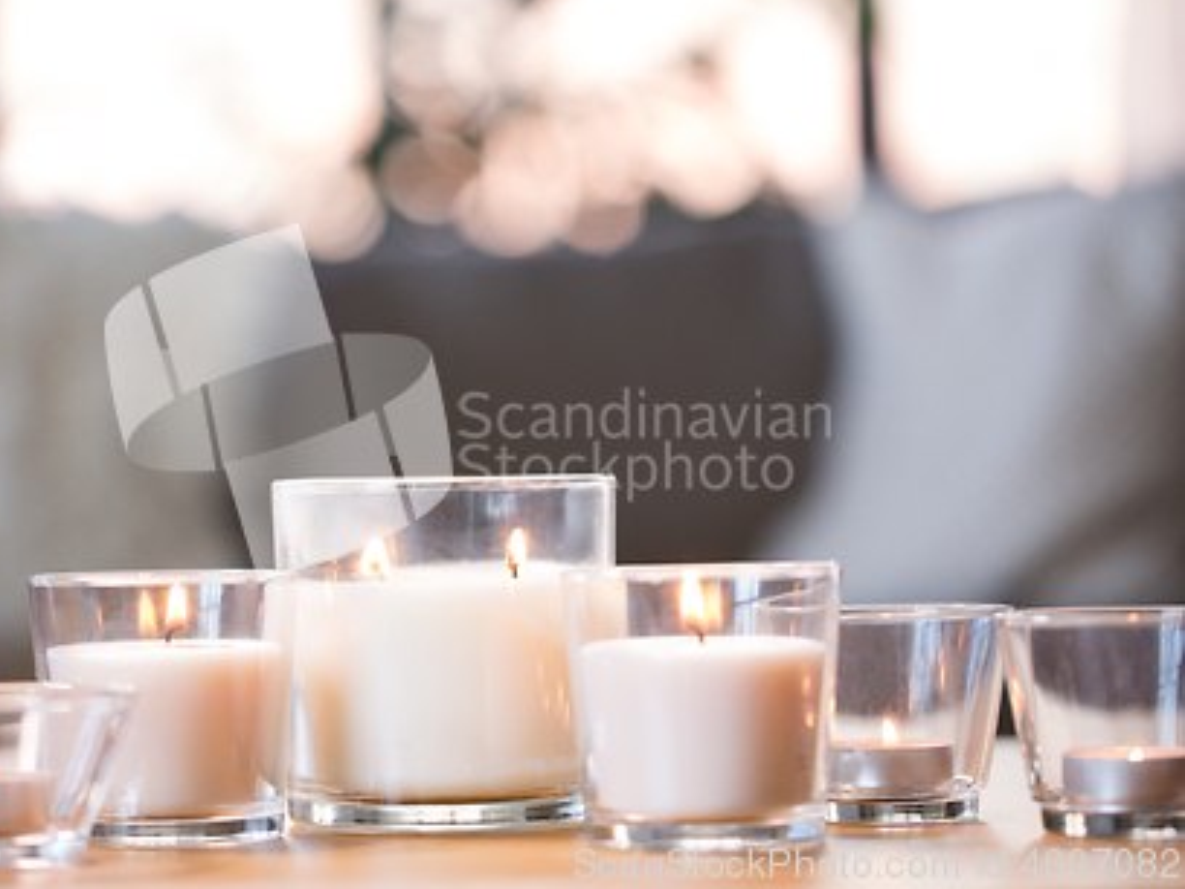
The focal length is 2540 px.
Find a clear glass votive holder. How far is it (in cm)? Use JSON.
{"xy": [437, 649], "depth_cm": 73.9}
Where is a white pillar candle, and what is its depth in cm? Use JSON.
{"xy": [434, 684], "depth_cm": 73.8}
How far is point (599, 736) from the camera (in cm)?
67.9
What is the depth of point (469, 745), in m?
0.736
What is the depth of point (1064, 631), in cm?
69.9
